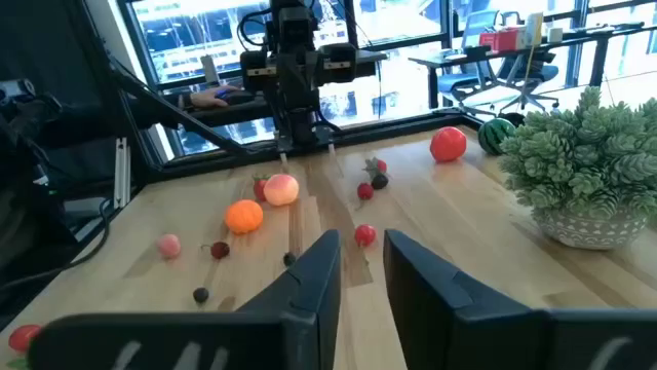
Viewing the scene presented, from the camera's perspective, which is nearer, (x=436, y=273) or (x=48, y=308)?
(x=436, y=273)

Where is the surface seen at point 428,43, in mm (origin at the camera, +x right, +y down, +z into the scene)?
(847, -1261, 2948)

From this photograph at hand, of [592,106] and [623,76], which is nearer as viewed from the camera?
[592,106]

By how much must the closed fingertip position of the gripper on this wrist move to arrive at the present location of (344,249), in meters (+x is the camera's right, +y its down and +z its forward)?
(0.003, 0.052, 0.275)

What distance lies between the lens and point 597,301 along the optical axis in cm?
26.9

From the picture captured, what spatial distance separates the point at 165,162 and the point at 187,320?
0.888 metres

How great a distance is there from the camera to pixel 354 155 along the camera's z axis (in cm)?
69.4

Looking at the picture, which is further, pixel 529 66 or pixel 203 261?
pixel 529 66

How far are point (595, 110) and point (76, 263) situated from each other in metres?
0.629

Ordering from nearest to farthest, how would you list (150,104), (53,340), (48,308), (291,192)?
1. (53,340)
2. (48,308)
3. (291,192)
4. (150,104)

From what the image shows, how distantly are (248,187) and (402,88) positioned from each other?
2.688 m

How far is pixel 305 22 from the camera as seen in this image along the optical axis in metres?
0.525

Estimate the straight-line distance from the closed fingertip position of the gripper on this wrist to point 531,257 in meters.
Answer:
0.288

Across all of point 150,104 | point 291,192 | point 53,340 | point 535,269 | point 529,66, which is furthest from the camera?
point 529,66

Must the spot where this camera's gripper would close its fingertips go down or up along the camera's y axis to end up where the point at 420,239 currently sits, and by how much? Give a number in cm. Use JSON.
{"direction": "down", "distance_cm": 4.1}

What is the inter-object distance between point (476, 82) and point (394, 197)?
114.73 inches

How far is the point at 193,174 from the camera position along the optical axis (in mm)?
766

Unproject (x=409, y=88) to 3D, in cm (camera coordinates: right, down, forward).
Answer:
(69.3, -88.6, 303.7)

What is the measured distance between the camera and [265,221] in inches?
18.78

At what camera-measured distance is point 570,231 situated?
326mm

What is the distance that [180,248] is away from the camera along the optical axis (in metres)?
0.436

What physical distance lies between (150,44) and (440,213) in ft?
10.147

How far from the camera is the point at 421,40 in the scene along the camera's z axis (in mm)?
2920

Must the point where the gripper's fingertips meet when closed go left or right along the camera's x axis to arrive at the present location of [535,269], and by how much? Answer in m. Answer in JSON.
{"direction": "right", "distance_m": 0.178}

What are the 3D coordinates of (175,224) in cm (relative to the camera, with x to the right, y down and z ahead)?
(-23.9, 5.7, 50.9)

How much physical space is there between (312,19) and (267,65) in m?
0.108

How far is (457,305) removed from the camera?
61 mm
